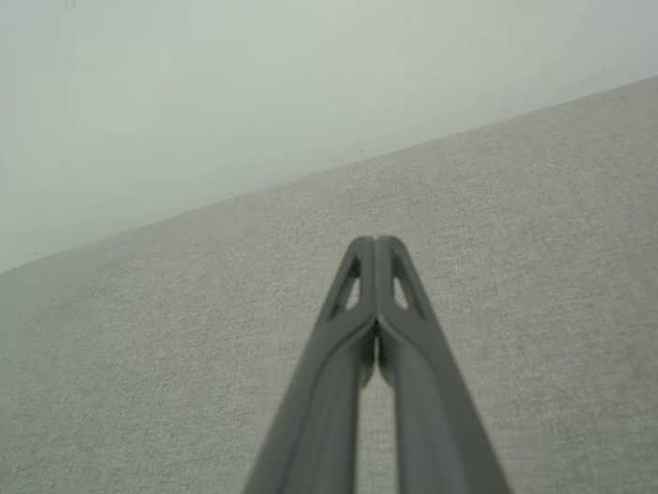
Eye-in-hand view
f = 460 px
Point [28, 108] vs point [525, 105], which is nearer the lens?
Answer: point [525, 105]
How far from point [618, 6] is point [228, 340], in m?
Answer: about 0.556 m
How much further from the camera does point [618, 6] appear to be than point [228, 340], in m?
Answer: about 0.159 m
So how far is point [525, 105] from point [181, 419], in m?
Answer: about 0.532 m
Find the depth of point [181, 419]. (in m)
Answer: about 0.286 m
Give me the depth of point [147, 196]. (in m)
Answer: about 0.744 m
